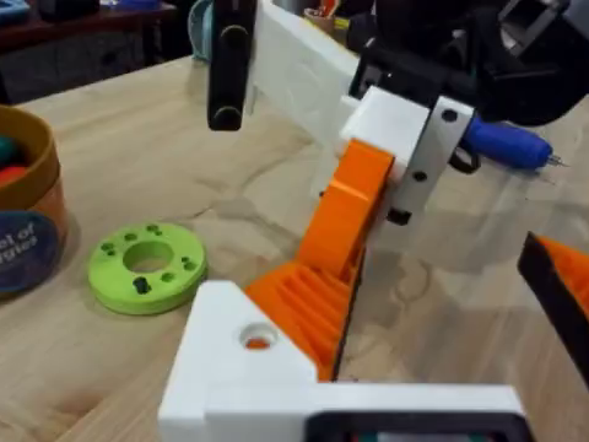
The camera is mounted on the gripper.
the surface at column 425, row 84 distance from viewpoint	23 cm
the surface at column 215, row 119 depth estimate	34 cm
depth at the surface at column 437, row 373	31 cm
